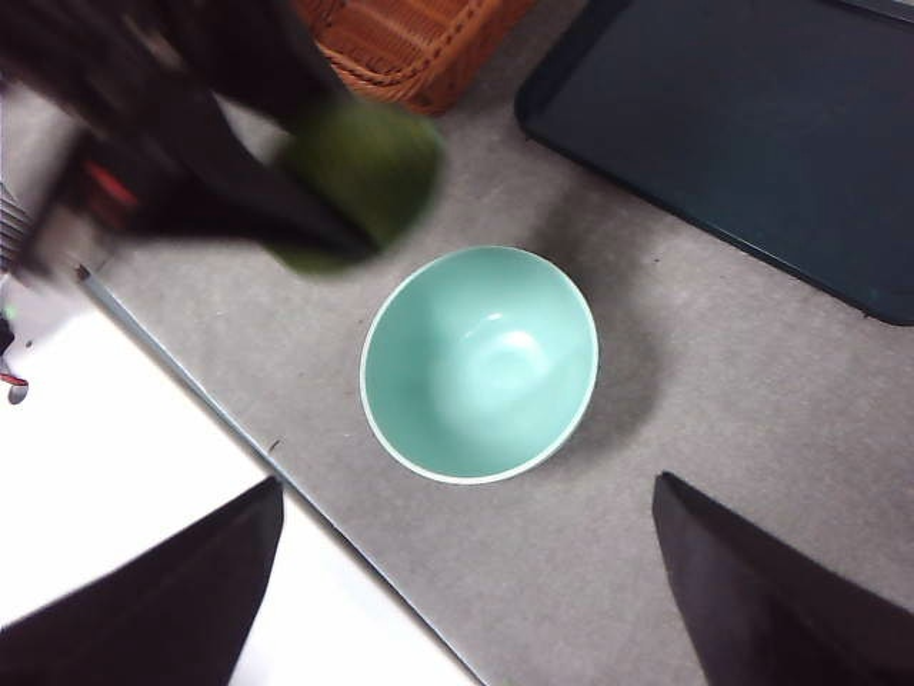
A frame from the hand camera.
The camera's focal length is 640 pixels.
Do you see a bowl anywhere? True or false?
True
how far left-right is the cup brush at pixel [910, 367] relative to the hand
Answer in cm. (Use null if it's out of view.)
null
